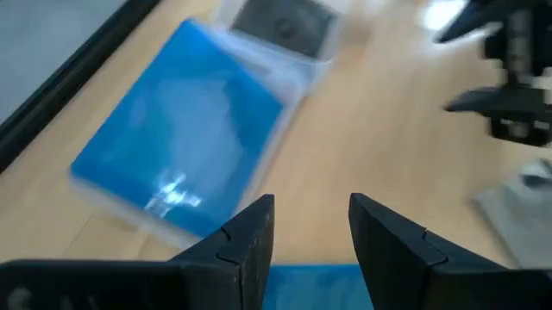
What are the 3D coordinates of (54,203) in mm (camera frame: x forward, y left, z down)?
(279, 227, 46)

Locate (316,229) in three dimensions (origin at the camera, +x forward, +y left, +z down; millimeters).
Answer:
(315, -43, 80)

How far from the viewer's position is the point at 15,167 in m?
0.285

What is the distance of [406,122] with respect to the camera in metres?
0.388

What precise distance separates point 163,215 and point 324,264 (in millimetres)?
175

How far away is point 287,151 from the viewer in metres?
0.343

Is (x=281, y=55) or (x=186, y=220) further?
(x=281, y=55)

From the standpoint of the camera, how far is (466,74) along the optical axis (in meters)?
0.439

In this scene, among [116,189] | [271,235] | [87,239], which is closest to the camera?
[271,235]

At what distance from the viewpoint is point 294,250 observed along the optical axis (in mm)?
303

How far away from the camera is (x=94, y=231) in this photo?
276 mm

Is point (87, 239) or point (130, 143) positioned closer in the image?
point (130, 143)

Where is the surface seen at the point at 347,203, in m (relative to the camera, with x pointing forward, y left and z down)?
(0.332, -0.081, 0.054)

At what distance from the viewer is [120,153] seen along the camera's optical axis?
0.221 m

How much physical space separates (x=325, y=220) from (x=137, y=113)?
22.1 centimetres

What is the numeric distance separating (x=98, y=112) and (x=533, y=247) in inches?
21.94

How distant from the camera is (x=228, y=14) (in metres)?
0.401

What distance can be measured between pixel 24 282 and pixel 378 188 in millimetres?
347

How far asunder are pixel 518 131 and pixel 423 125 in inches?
4.91

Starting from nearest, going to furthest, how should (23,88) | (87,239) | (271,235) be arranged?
(271,235), (87,239), (23,88)

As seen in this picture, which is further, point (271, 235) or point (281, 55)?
point (281, 55)

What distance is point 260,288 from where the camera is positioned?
8.1 cm

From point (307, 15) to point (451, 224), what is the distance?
35.6 cm
